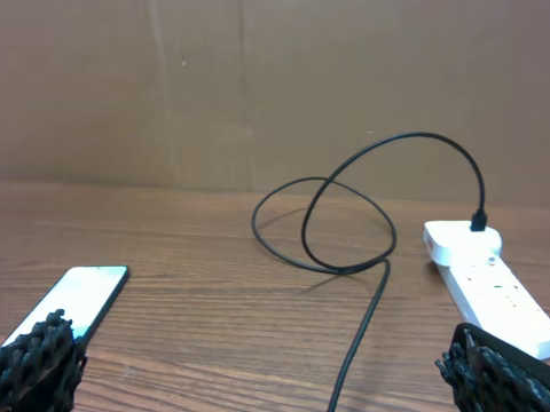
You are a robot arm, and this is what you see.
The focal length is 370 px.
Centering the tool tip on the phone calls for a sideways translation of 20.3 cm left.
The remaining forward travel before the fingers are even with the phone is 25.6 cm.
